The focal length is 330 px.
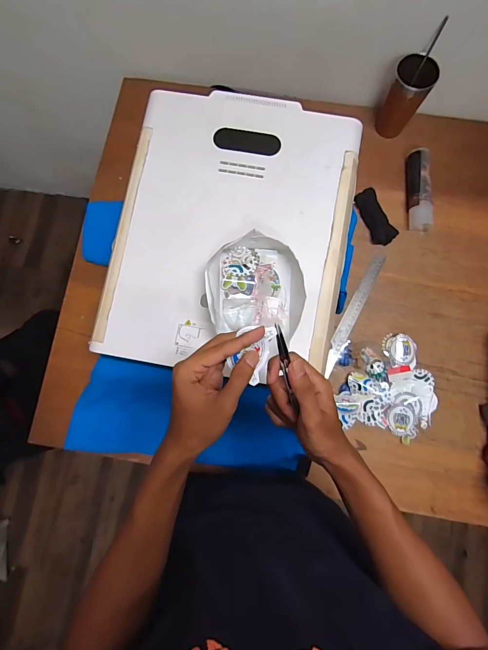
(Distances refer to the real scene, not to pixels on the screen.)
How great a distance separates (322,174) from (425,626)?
621 mm

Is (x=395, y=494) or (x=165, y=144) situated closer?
(x=165, y=144)

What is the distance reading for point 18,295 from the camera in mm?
1585

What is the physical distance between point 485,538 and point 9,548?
76.90 inches

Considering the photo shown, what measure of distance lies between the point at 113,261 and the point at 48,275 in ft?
4.24

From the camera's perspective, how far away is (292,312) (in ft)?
1.82

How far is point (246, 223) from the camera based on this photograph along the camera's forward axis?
0.58m

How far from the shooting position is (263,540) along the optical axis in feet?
1.13

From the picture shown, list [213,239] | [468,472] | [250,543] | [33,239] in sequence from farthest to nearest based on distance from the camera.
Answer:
[33,239]
[468,472]
[213,239]
[250,543]

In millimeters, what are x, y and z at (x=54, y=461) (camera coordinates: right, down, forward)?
(-804, 583, 1410)

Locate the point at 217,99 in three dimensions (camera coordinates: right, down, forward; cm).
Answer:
(-4.9, -42.5, 62.3)

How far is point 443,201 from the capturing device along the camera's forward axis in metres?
0.77

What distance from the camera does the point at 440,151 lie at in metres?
0.78

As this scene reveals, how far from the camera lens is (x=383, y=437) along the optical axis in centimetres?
68.4

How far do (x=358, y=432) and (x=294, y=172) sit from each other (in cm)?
52.5

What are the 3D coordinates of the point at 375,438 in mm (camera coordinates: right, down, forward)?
(272, 235, 687)

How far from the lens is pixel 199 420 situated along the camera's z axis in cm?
33.0

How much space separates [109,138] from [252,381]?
0.77 meters

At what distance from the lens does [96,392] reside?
669mm

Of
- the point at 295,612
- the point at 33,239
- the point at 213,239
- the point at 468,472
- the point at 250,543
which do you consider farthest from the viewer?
the point at 33,239

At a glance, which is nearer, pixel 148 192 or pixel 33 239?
pixel 148 192

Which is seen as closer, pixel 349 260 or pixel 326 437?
pixel 326 437

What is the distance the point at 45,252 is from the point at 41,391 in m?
1.19
